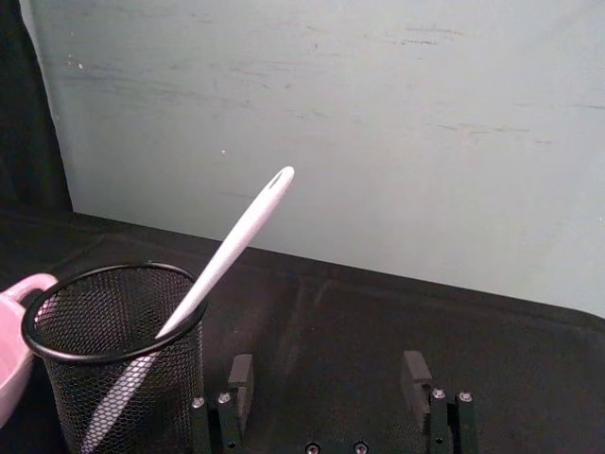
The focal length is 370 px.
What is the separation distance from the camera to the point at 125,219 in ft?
3.06

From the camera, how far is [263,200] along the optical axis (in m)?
0.17

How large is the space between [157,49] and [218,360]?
0.66 metres

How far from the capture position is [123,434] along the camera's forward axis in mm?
192

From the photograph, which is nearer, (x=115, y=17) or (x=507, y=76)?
(x=507, y=76)

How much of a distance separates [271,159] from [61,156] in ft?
1.76

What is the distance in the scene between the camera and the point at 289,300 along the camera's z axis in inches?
15.59

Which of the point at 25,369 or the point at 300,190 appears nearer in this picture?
the point at 25,369

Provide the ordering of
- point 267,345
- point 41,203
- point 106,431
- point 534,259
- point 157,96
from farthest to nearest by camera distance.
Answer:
1. point 41,203
2. point 157,96
3. point 534,259
4. point 267,345
5. point 106,431

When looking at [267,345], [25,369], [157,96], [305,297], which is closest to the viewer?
[25,369]

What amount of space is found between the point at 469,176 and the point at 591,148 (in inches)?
7.48

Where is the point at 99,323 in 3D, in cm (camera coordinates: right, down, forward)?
(-12.7, 6.0, 23.1)

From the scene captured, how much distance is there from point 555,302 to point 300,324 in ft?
2.06

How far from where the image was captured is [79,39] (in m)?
0.76

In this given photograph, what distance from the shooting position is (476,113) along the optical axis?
63.4 centimetres

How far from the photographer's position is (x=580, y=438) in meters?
0.28

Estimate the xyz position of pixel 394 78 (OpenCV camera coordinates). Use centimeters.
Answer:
(16.1, -26.0, 64.5)

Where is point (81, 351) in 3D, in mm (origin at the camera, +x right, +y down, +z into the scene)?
(-132, 74, 221)

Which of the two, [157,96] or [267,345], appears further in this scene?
[157,96]

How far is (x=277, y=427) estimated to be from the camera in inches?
10.34

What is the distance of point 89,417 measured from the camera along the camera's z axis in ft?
0.61

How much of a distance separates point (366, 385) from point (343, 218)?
499 mm

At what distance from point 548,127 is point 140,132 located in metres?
0.80
